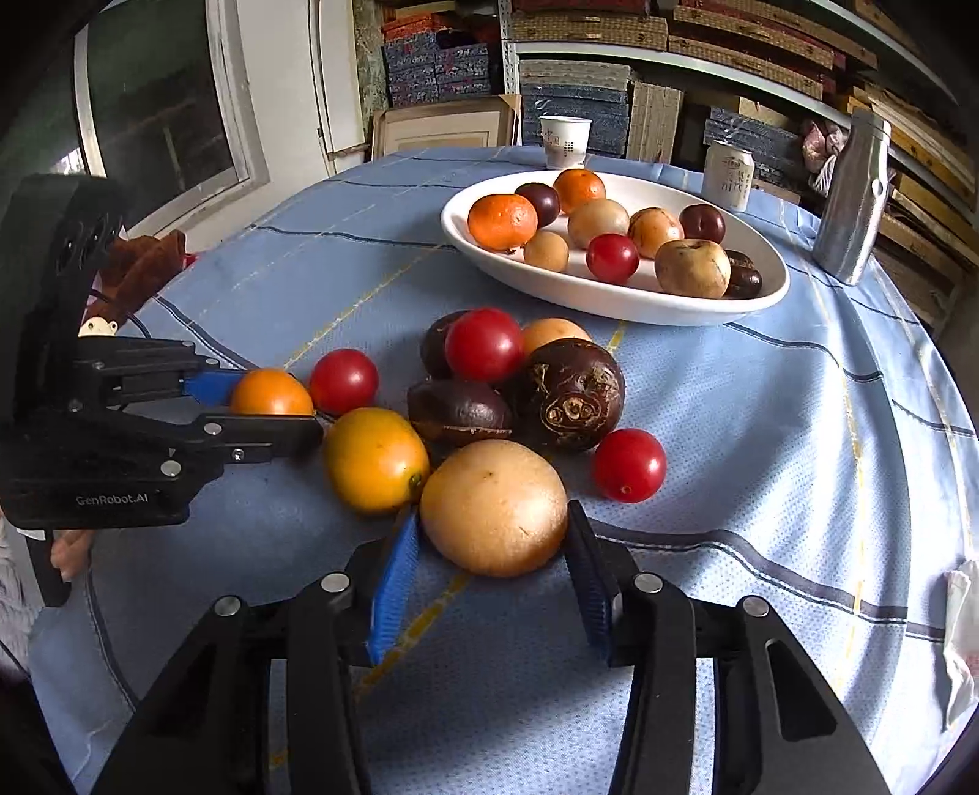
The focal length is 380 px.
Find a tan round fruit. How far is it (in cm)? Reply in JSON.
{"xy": [494, 506], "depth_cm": 10.3}
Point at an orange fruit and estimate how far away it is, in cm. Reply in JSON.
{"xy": [501, 219], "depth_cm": 21.3}
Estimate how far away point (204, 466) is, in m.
0.096
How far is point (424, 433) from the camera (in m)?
0.128
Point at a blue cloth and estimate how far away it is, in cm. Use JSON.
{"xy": [814, 428], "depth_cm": 13.8}
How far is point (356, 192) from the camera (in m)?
0.421
